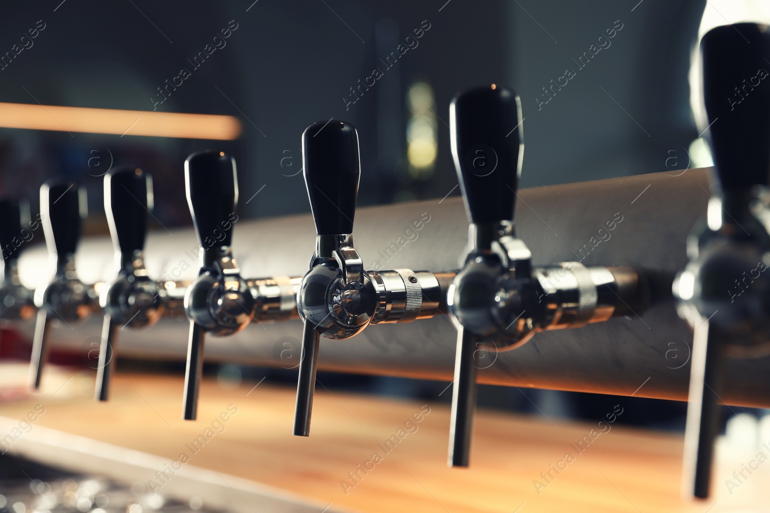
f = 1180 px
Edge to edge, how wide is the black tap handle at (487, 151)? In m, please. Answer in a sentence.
To grasp the black tap handle at (487, 151), the gripper must open about 0.042 m.
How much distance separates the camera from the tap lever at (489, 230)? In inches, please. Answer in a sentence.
From where the picture was taken, the tap lever at (489, 230) is about 27.8 in away.
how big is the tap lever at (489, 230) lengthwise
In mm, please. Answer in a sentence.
Measured along its longest side, the tap lever at (489, 230) is about 225 mm.
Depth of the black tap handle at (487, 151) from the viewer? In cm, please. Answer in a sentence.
The black tap handle at (487, 151) is at a depth of 70.4 cm.
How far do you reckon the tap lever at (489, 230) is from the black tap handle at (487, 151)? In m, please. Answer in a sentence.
The segment joining the tap lever at (489, 230) and the black tap handle at (487, 151) has a length of 0.047 m.
